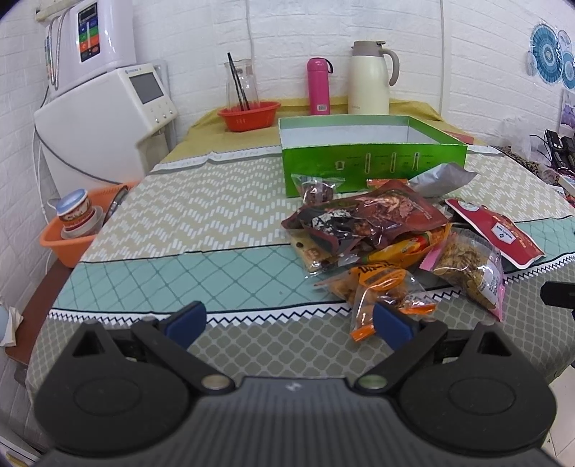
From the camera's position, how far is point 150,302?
0.229 m

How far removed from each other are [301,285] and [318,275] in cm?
1.9

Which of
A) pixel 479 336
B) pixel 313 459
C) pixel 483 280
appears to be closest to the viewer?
pixel 313 459

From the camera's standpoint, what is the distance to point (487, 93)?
76.4 centimetres

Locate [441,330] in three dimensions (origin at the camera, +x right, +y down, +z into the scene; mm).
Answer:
(52, 33, 81)

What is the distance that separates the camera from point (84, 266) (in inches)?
10.81

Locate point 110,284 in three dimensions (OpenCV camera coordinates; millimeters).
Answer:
(-212, 52, 249)

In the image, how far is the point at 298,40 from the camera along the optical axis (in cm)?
68.2

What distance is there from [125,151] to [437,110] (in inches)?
42.17

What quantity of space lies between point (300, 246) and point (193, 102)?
0.785 meters

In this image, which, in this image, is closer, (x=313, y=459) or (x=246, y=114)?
(x=313, y=459)

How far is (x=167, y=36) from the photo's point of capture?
2.032ft

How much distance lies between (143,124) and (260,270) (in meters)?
0.605

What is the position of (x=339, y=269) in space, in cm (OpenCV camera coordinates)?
(4.0, 2.9, 24.5)

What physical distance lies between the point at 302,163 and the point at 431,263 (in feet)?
0.664

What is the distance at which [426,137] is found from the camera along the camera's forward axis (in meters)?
0.449

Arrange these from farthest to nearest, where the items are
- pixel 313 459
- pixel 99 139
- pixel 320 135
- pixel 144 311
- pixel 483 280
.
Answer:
pixel 99 139 > pixel 320 135 > pixel 144 311 > pixel 483 280 > pixel 313 459

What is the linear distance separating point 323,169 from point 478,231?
0.207m

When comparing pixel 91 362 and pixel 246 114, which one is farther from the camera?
pixel 246 114

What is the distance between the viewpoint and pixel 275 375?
170 millimetres

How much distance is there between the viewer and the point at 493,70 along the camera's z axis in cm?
69.8

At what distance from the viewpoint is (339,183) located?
340 mm

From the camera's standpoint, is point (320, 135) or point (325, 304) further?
point (320, 135)
